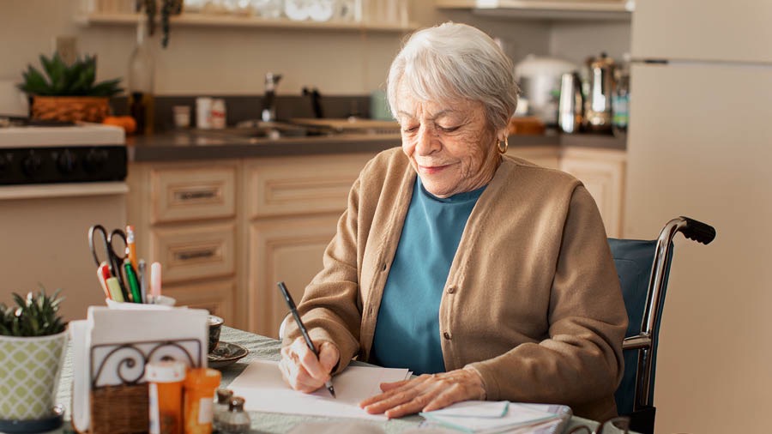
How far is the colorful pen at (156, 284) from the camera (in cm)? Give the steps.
Edge pixels: (155, 261), (155, 302)
Physical size across the line of sight ≈ 5.0 cm
Size in the image = 302 - 261 = 41 px
Focal length ≈ 1000 px
Distance from the camera = focal length · physical size / size in the image = 1000 · 5.0 / 41 = 122.0 cm
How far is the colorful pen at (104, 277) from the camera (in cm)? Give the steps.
Edge pixels: (105, 261), (106, 297)
Physical size across the line of sight ≈ 4.4 cm
Size in the image = √((106 - 105)² + (297 - 261)²) = 36 px
Distance from the camera = focal length · physical size / size in the image = 1000 · 4.4 / 36 = 122.2 cm
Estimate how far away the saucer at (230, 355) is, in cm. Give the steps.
Edge pixels: (209, 366), (245, 346)
Physical size across the line of sight ≈ 5.9 cm
Size in the image = √((245 - 209)² + (366 - 346)²) = 41 px
Distance from the camera = focal length · physical size / size in the image = 1000 · 5.9 / 41 = 143.9 cm
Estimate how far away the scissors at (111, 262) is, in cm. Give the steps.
Edge pixels: (123, 230), (124, 298)
Physical size across the line of sight ≈ 8.5 cm
Size in the image = √((124 - 123)² + (298 - 230)²) = 68 px
Distance from the camera = focal length · physical size / size in the image = 1000 · 8.5 / 68 = 125.0 cm
